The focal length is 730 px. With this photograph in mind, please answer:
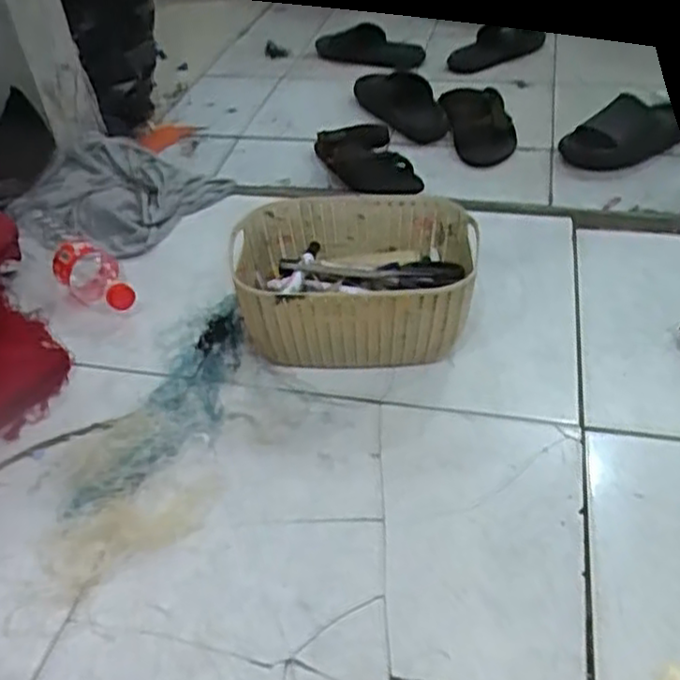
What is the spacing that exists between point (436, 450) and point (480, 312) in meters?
0.19

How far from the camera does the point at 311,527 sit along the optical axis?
2.073 feet

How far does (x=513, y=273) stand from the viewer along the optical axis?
2.786 ft

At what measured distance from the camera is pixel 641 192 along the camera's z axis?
113.1 centimetres

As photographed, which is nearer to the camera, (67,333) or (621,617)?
(621,617)

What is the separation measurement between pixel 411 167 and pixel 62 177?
53.8 centimetres

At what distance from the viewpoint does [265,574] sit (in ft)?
1.97

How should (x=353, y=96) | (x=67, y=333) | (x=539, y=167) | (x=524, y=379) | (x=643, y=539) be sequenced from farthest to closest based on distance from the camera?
1. (x=353, y=96)
2. (x=539, y=167)
3. (x=67, y=333)
4. (x=524, y=379)
5. (x=643, y=539)

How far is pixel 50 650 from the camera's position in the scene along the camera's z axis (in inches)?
22.06

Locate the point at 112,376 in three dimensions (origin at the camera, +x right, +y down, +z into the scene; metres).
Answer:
(-0.248, 0.040, 0.793)

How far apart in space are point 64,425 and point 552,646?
1.652 feet

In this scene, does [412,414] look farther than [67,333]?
No

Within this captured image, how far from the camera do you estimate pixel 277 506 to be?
645mm

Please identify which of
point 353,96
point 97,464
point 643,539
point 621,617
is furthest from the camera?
point 353,96

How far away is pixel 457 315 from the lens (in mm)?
716

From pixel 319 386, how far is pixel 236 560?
201mm

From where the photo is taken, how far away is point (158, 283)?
896 mm

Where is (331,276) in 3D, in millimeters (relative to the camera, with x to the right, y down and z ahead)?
(-10, -70, 802)

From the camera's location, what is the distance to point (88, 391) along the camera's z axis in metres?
0.78

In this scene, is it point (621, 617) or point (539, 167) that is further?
point (539, 167)

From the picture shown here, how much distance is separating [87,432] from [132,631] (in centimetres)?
22.7

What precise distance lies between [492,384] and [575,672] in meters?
0.29

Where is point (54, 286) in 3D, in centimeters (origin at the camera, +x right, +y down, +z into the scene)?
(-35.7, -6.7, 91.0)
